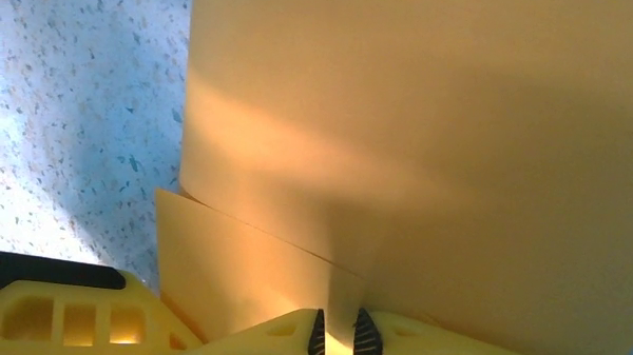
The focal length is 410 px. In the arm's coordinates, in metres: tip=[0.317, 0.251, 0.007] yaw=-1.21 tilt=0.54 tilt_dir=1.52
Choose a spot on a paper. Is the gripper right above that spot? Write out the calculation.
Paper: pixel (443, 109)
Going straight down, the gripper lands at: (346, 328)
Offset right in the picture ≈ 0.020 m
Offset up in the picture ≈ 0.050 m
Picture right, in the arm's axes = (cos(yaw), sin(yaw)) = (cos(-1.21), sin(-1.21)) = (0.353, -0.936)
Picture up, in the arm's axes = (-sin(yaw), cos(yaw)) = (0.936, 0.353)
Move = offset right × picture right + offset up × picture up = 0.020 × (0.353, -0.936) + 0.050 × (0.936, 0.353) = (0.054, -0.001) m
Target = tip + move = (0.317, 0.251) + (0.054, -0.001) = (0.371, 0.250) m
Distance to move = √(0.054² + (-0.001)²) = 0.054 m
Lined up (within 0.02 m)? 0.054 ≥ 0.02, so no
